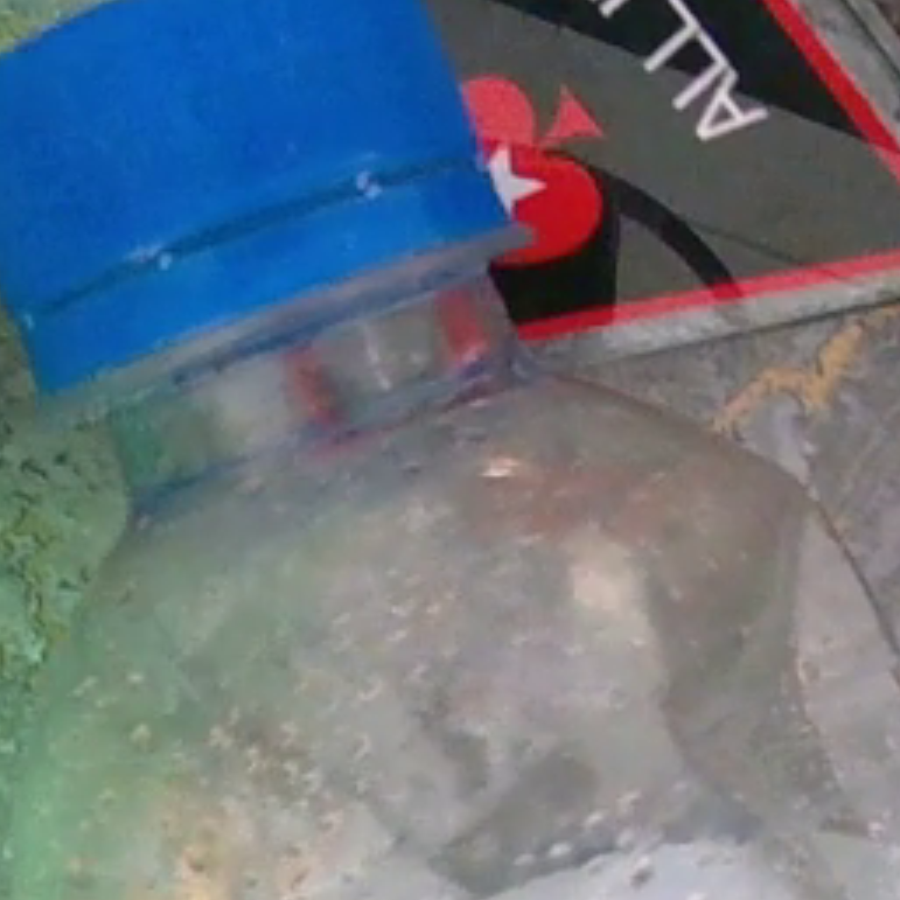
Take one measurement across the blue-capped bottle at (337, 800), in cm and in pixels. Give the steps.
Physical size ≈ 5.3 cm
Endpoints: (23, 877), (894, 666)
Size in the image = √((894 − 23)² + (877 − 666)²) = 896 px
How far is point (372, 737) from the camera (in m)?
0.07
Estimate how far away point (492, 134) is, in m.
0.11
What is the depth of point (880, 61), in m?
0.11
